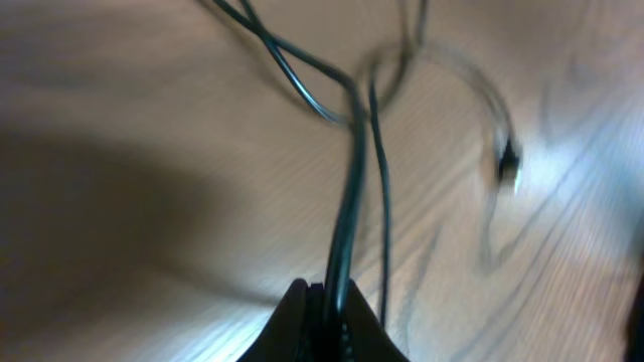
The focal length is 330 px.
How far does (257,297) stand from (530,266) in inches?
8.27

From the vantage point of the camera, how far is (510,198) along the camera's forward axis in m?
0.26

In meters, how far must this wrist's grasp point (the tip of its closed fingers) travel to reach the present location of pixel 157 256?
0.10

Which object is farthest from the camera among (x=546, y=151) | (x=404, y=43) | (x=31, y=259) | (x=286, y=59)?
(x=546, y=151)

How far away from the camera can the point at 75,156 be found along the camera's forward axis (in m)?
0.15

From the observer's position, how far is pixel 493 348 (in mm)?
218

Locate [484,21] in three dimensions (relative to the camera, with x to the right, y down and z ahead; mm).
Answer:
(145, -146, 294)

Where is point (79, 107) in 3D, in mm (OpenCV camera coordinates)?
(-114, -35, 151)

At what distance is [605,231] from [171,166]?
367 mm

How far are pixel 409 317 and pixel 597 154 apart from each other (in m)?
0.28

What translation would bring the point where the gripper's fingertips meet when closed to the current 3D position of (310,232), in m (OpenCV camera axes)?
(-0.007, -0.005, 0.089)

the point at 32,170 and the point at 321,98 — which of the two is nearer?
the point at 32,170

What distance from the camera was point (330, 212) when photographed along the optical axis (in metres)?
0.19

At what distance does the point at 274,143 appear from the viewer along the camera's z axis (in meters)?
0.19

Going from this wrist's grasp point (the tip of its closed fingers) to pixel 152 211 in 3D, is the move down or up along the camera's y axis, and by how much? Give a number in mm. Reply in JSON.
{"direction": "up", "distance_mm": 20}

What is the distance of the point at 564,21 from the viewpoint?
35.3 centimetres

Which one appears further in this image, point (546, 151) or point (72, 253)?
point (546, 151)

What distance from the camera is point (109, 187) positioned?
0.15m

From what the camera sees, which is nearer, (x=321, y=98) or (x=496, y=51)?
(x=321, y=98)

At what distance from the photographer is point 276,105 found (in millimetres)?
192

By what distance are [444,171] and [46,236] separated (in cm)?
22.7

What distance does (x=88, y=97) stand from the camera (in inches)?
6.02

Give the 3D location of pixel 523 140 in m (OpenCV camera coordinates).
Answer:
(0.171, -0.036, 0.279)

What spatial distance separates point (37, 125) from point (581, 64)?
46.4 cm

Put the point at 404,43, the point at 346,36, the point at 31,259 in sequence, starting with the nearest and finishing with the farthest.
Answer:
the point at 31,259
the point at 346,36
the point at 404,43

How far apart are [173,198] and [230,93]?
0.07 metres

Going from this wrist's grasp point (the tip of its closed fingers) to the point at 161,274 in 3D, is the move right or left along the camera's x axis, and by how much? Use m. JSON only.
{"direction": "left", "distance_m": 0.075}
